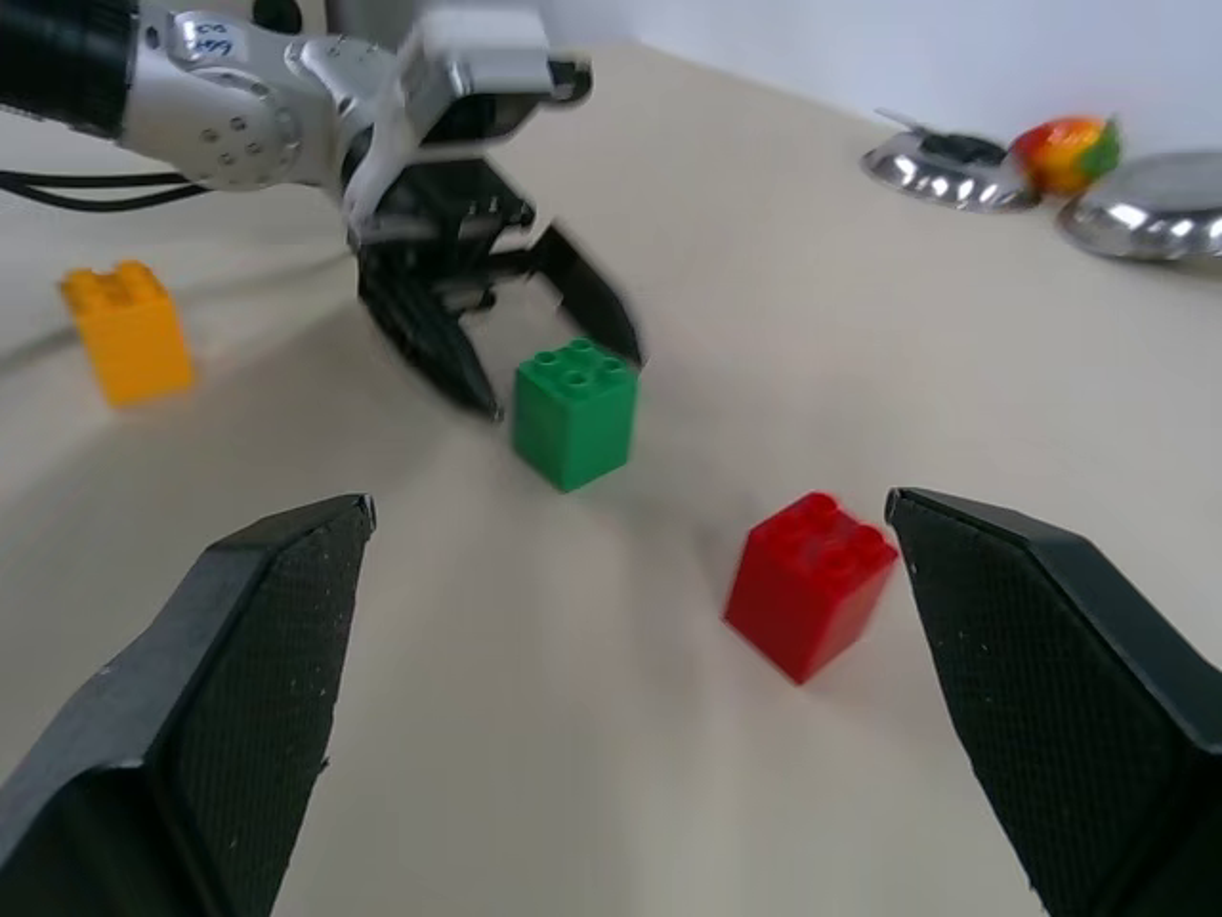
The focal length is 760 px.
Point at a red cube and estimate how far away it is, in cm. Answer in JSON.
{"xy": [812, 572], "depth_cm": 19.3}
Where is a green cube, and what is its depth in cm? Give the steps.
Location: (575, 400)
Edge pixels: (571, 490), (579, 339)
Apparent size = sqrt((579 - 571)^2 + (490 - 339)^2) = 151 px
True size ≈ 5.3 cm
Depth = focal length * true size / apparent size = 760 * 5.3 / 151 = 26.7 cm
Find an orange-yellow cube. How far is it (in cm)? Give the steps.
Location: (125, 316)
Edge pixels: (109, 276), (157, 397)
Apparent size = sqrt((157 - 109)^2 + (397 - 276)^2) = 130 px
True size ≈ 4.5 cm
Depth = focal length * true size / apparent size = 760 * 4.5 / 130 = 26.3 cm
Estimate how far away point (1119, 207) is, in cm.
49.2
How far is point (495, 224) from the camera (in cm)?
29.2
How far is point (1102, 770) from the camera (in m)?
0.063
